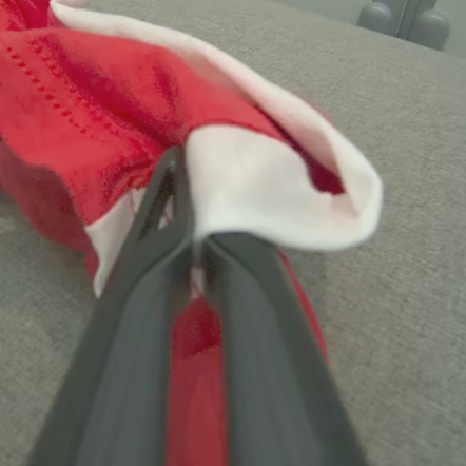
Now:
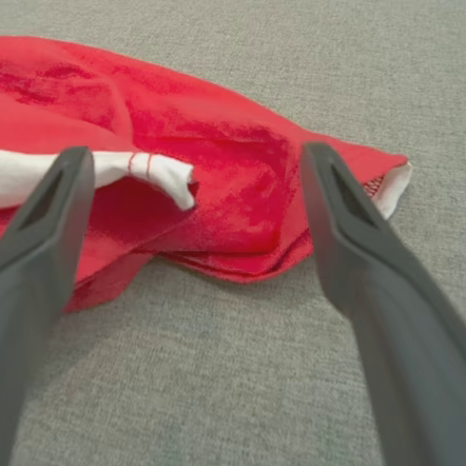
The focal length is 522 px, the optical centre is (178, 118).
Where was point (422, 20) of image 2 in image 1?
out of view
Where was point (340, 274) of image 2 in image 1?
on the gripper
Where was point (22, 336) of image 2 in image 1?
on the gripper
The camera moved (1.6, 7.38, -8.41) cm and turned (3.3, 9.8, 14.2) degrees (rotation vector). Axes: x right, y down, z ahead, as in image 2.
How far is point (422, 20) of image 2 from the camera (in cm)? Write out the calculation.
Match in image 1: out of view, so can't triangulate
Depth: about 32.7 cm
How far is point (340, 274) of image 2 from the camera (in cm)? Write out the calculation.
Match in image 1: it moves with the camera, so can't triangulate
Depth: about 8.4 cm
